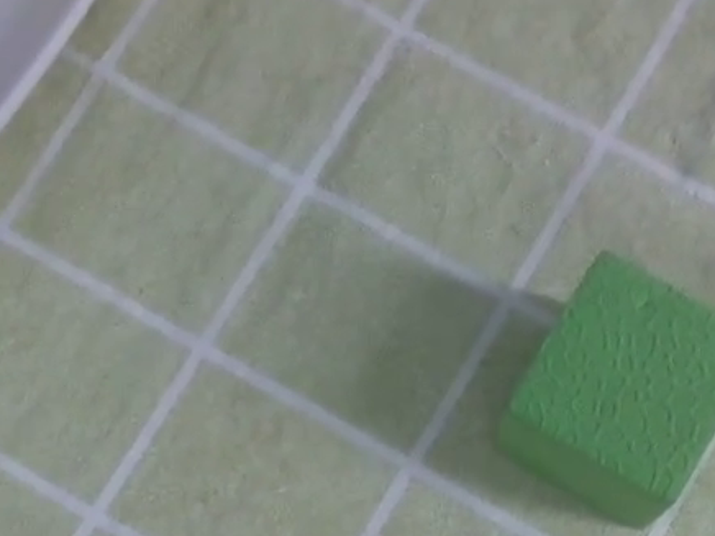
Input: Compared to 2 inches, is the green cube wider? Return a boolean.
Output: False
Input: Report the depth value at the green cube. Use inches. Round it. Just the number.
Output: 10
